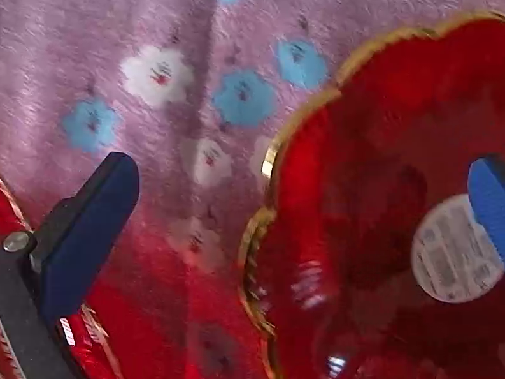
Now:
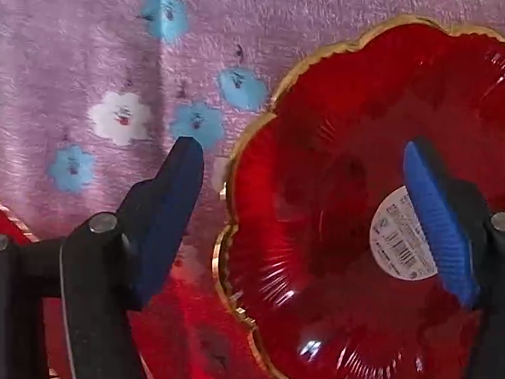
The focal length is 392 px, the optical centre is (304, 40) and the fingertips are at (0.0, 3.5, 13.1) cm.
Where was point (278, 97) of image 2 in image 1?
[348, 74]
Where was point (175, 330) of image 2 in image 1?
[175, 324]
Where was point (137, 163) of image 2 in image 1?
[168, 128]
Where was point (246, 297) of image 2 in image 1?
[271, 295]
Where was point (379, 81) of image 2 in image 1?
[451, 76]
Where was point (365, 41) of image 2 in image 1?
[443, 30]
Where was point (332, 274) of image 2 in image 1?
[366, 284]
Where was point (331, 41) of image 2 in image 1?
[406, 26]
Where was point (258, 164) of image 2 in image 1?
[309, 148]
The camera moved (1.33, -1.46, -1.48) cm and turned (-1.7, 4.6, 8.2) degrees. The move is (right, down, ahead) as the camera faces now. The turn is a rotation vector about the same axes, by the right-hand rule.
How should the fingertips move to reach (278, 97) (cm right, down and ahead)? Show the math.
Match in image 1: (348, 74)
Lens distortion: small
Without the rotation = (348, 74) rotated by (1.7, -4.6, -8.2) degrees = (320, 58)
Shift in x = 320 − 278 = 42 px
Pixels from centre = 320 − 304 = 16 px
Depth = (focal length × move right − pixels from centre × move ahead) / shift = (392 × 1.33 − 16 × (-1.48)) / 42 = (521.36 − (-23.68)) / 42 = 545.04 / 42 = 13.0 cm
Right of the camera = (x − centre x) × depth / focal length = (278 − 304) × 13.0 / 392 = -0.9 cm
Down from the camera = (y − centre y) × depth / focal length = (97 − 40) × 13.0 / 392 = 1.9 cm
Offset = (right, down, depth) − fingertips = (-0.9, 1.9, 13.0) − (0.0, 3.5, 13.1) = (-0.9, -1.6, -0.1) cm
Is that point where the fingertips would close? maybe
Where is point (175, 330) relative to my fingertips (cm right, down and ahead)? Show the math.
Match in image 1: (175, 324)
Lens distortion: too large to triangulate
Depth by eye ≈ 12.1 cm
Right of the camera ≈ -5.3 cm
Down from the camera ≈ 11.8 cm
Offset = (right, down, depth) − fingertips = (-5.3, 11.8, 12.1) − (0.0, 3.5, 13.1) = (-5.3, 8.3, -1.0) cm
Is that point where the fingertips would close? no
